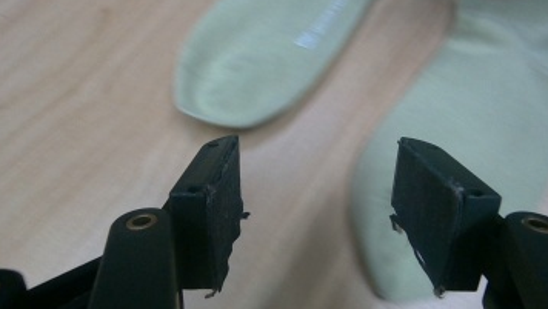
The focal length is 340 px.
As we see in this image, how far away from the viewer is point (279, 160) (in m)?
0.165

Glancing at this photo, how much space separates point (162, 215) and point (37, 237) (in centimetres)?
12.5

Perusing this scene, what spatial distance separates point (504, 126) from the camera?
0.526 feet

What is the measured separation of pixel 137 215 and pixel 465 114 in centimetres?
16.1

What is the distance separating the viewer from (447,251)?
75mm

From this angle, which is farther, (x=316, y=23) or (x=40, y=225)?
(x=316, y=23)

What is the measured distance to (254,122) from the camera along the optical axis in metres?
0.174

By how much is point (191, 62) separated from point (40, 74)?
89mm

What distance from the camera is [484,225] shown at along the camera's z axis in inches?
2.82

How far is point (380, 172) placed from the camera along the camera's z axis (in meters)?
0.157

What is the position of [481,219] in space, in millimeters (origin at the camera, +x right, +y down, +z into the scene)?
(45, 14, 71)

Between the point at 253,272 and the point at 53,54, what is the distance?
177 millimetres

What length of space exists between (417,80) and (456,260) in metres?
0.125

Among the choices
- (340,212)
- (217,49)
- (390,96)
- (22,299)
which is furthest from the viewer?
(217,49)

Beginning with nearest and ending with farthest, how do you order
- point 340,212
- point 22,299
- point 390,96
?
point 22,299, point 340,212, point 390,96

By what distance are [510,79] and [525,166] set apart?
0.051 metres

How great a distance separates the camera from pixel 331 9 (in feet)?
0.661

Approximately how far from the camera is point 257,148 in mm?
168

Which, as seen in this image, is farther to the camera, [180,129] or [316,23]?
[316,23]

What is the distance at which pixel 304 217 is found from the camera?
15.2 centimetres

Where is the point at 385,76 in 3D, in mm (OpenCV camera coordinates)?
(61, -43, 179)

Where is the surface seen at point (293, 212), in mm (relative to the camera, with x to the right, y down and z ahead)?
(9, 27, 154)

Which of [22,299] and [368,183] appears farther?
[368,183]
